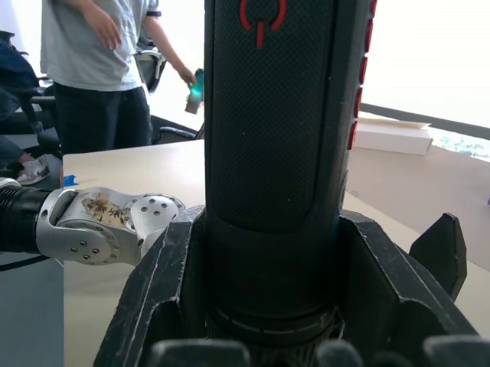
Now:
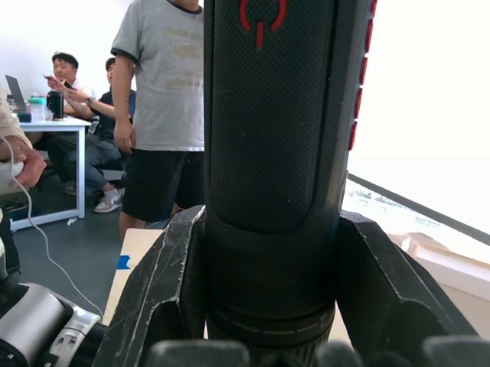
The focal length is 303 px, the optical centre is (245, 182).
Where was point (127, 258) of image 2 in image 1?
[72, 176]
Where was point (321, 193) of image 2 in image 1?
on the gripper
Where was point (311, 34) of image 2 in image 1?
on the gripper
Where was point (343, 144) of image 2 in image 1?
on the gripper
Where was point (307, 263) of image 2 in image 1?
on the gripper
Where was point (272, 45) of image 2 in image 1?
on the gripper
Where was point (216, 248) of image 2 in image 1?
on the gripper
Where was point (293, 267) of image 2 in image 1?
on the gripper
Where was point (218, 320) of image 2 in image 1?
on the gripper
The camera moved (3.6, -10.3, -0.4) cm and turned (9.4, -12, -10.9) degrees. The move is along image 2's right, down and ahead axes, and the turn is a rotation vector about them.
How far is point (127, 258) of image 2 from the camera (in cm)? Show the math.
Match in image 1: (72, 176)
Lens distortion: small
With the camera's turn undone = (72, 176) rotated by (-9.4, 12, 10.9) degrees = (147, 200)
Shift in y = 200 - 258 = -58 px
Pixels from centre = 200 - 182 = 18 px
Depth = (focal length * move down - pixels from centre * move ahead) / shift = (303 * (-10.3) - 18 * (-0.4)) / (-58) = (-3120.9 - (-7.2)) / (-58) = -3113.7 / (-58) = 53.7 cm
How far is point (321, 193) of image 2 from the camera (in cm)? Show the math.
Match in image 1: it moves with the camera, so can't triangulate
Depth: about 6.6 cm
